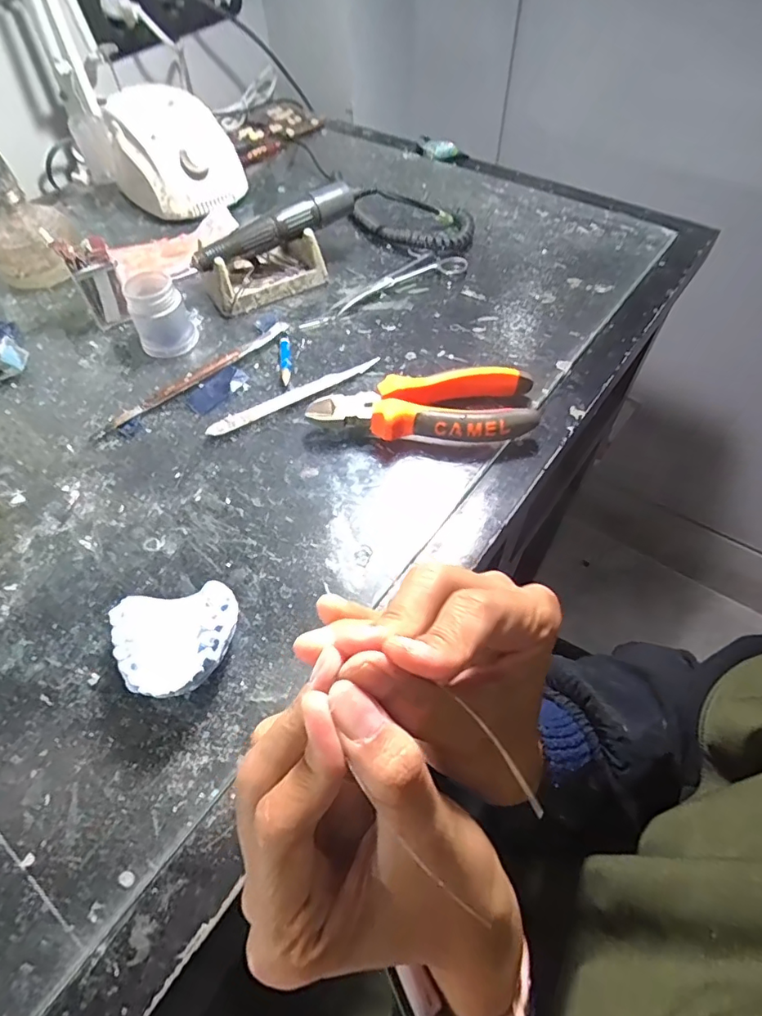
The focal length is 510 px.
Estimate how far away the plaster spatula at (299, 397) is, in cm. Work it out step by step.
Opposite edges: (205, 434), (379, 359)
Actual size parallel to the image plane ≈ 13.9 cm
Apparent size = sqrt((379 - 205)^2 + (434 - 359)^2) = 189 px
Distance = focal length * actual size / apparent size = 510 * 13.9 / 189 = 37.5 cm
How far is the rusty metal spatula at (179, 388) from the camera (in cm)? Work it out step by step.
Opposite edges: (95, 435), (289, 325)
Actual size parallel to the image plane ≈ 16.9 cm
Apparent size = sqrt((289 - 95)^2 + (435 - 325)^2) = 223 px
Distance = focal length * actual size / apparent size = 510 * 16.9 / 223 = 38.7 cm
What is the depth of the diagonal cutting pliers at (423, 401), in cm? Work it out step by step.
Opposite edges: (306, 411), (538, 411)
Actual size parallel to the image plane ≈ 15.9 cm
Apparent size = 538 - 306 = 232 px
Distance = focal length * actual size / apparent size = 510 * 15.9 / 232 = 35.0 cm
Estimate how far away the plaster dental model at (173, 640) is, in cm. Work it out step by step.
Opposite edges: (108, 621), (237, 621)
Actual size parallel to the image plane ≈ 6.6 cm
Apparent size = 237 - 108 = 129 px
Distance = focal length * actual size / apparent size = 510 * 6.6 / 129 = 26.1 cm
